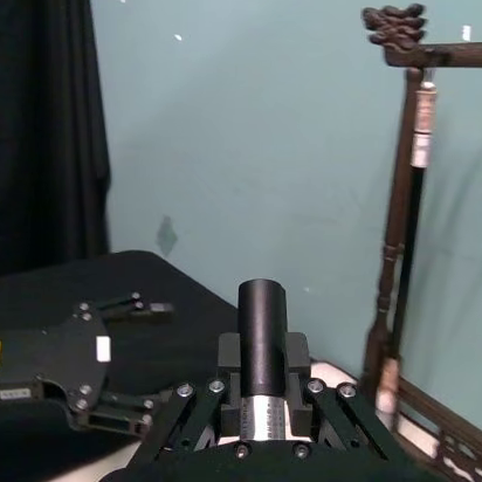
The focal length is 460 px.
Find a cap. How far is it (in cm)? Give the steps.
Location: (264, 323)
Opposite edges: (262, 279), (262, 394)
Apparent size = 394 - 279 = 115 px
Physical size: about 4.0 cm
Distance = focal length * physical size / apparent size = 460 * 4.0 / 115 = 16.0 cm
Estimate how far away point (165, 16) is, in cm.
68.4
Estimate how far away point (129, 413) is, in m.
0.291
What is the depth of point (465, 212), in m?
0.383
